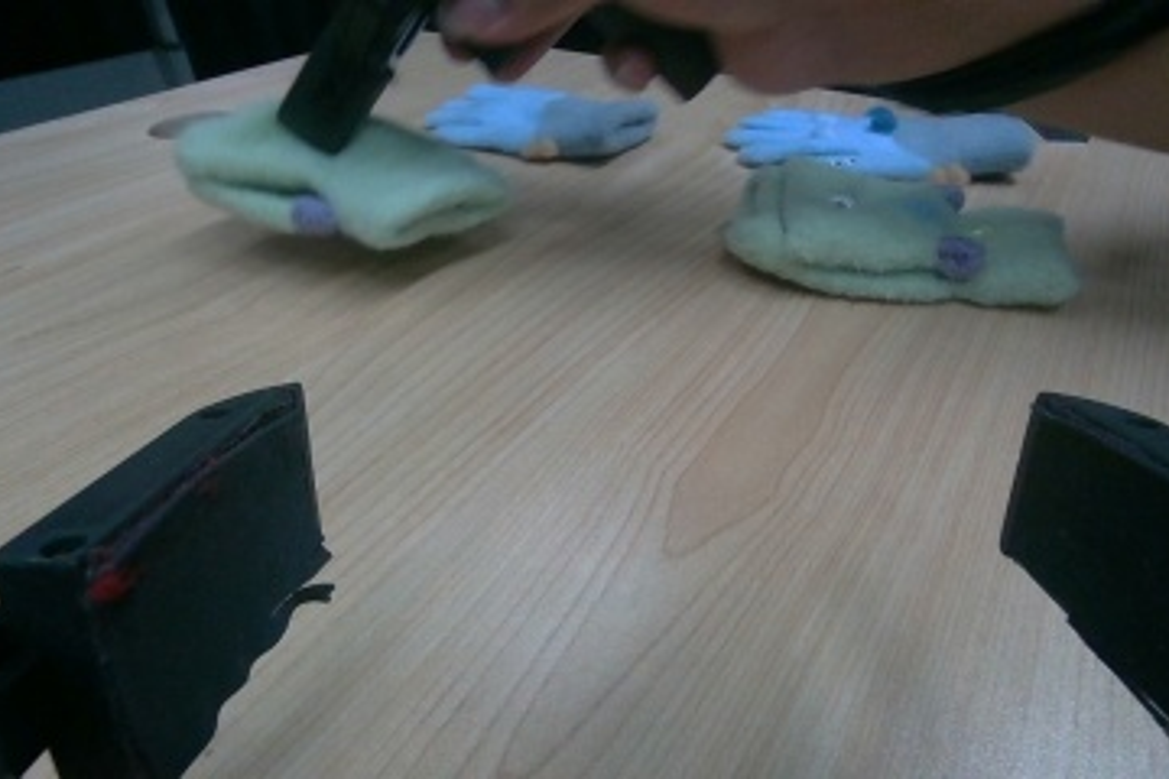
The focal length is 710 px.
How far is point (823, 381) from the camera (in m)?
0.21
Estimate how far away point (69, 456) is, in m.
0.19
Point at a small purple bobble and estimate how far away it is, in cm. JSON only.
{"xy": [959, 251], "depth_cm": 23.2}
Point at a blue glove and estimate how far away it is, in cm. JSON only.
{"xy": [534, 121], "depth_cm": 36.4}
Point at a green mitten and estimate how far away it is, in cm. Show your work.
Pixel: (401, 189)
Edge pixels: (176, 148), (506, 207)
Apparent size = √((506 − 176)² + (207 − 148)²) = 335 px
True size ≈ 11.6 cm
Depth = focal length × true size / apparent size = 710 × 11.6 / 335 = 24.6 cm
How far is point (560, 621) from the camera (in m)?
0.14
